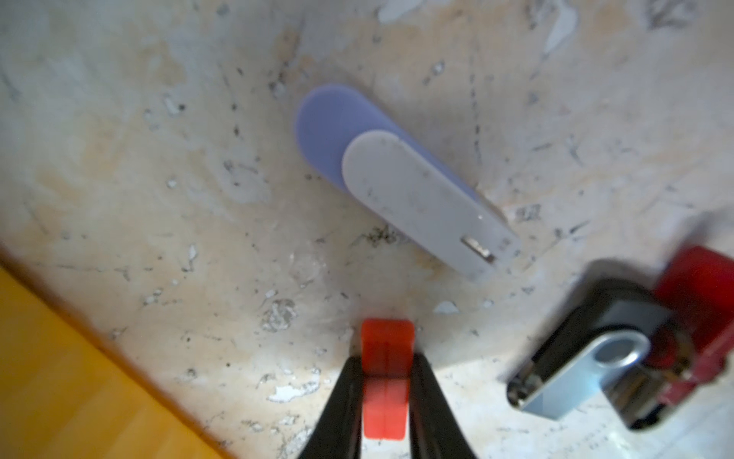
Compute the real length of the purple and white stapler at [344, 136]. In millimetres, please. Around 61 mm long.
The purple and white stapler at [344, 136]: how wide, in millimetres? 18 mm, roughly.
